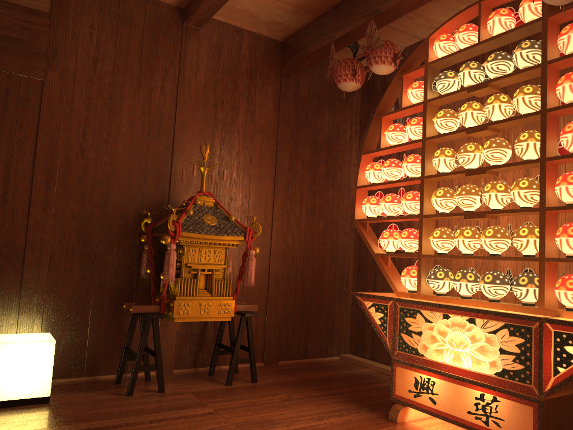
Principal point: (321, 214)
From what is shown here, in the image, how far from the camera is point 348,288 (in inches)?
165

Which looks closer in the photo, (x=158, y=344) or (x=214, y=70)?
(x=158, y=344)

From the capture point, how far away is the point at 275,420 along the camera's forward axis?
2.45 m

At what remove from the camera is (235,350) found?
310cm

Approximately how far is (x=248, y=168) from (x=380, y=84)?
1374mm

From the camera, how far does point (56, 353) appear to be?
2.95 metres

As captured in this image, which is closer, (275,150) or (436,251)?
(436,251)

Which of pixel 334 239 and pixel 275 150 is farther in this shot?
pixel 334 239

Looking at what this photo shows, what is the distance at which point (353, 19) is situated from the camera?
3175 millimetres

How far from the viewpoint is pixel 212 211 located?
122 inches

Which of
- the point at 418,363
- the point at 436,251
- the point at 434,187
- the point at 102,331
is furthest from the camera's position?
the point at 436,251

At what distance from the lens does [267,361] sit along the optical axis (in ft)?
12.2

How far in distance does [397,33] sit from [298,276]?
79.2 inches

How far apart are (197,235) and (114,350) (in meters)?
0.97

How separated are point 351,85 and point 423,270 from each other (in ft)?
4.03

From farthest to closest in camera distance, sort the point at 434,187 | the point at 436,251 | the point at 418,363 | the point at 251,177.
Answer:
the point at 251,177, the point at 436,251, the point at 434,187, the point at 418,363

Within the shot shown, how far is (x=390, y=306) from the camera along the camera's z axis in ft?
8.96

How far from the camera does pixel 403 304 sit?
104 inches

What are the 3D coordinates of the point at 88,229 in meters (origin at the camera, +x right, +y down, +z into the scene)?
(-1.45, 0.09, 3.08)

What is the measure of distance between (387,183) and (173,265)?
135cm

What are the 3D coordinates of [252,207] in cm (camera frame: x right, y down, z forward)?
(-52, -6, 373)

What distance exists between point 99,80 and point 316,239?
6.41 ft

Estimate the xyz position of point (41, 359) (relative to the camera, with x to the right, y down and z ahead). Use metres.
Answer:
(-1.43, 0.74, 2.52)
